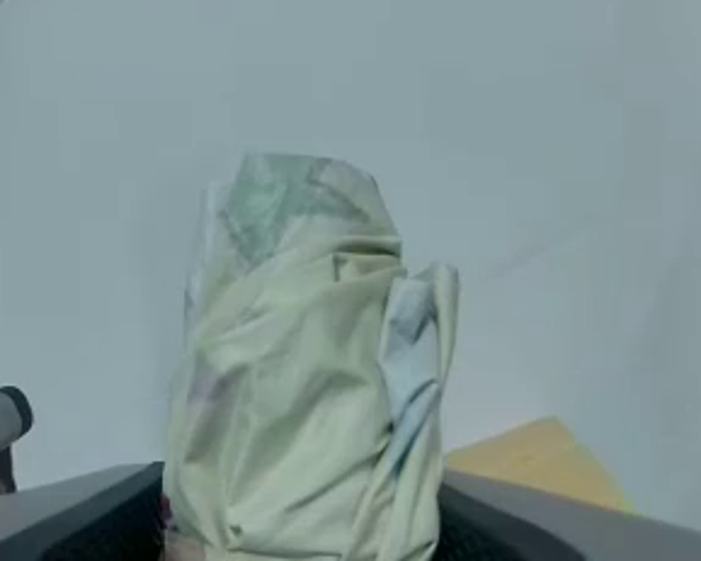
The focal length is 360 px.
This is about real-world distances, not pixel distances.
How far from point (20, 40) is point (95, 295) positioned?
0.685 metres

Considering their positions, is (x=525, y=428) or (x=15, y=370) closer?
(x=525, y=428)

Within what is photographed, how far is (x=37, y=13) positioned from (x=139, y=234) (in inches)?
26.13

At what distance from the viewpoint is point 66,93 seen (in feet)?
1.848

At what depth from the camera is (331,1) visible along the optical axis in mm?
514

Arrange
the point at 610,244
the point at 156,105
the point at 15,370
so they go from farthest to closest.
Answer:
the point at 15,370 > the point at 156,105 > the point at 610,244

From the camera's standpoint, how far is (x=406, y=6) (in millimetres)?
503

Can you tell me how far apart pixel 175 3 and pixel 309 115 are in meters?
0.367

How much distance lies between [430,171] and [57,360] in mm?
809

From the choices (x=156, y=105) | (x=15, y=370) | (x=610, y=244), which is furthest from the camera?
(x=15, y=370)

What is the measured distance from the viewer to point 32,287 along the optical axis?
1.977 feet

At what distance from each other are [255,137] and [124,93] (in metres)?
0.295

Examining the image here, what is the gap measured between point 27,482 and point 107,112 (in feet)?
3.180

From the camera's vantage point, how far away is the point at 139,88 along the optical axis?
0.554 metres

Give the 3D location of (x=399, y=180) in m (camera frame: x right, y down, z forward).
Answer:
(0.072, -0.142, 0.523)

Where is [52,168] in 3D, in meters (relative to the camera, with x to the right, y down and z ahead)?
(-0.600, -0.238, 0.577)

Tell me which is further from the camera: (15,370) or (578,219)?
(15,370)

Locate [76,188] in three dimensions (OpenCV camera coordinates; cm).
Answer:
(-52.8, -18.7, 57.8)

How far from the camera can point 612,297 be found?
1.634ft

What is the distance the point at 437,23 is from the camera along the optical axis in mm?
501

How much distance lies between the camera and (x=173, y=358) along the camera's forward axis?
0.585 metres

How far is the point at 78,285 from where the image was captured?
1.948 feet

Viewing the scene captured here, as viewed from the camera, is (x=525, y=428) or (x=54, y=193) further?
(x=54, y=193)
